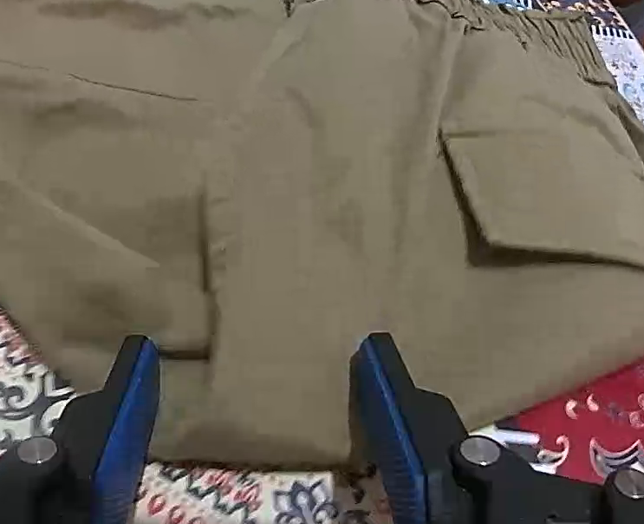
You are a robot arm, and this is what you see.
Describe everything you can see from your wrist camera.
A khaki-coloured garment with pocket flaps and a gathered, elastic-looking edge is spread out and fills most of the view. Under it is patterned fabric in white, black and red, with some blue at the top right. Your two black and blue gripper fingers reach in from the bottom.

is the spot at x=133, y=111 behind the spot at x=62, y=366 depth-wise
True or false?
True

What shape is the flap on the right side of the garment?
It is roughly rectangular, with straight edges and a clear corner.

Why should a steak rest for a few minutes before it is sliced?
Resting helps the meat hold on to its juices when it is cut.

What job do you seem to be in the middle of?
Handling or folding a garment

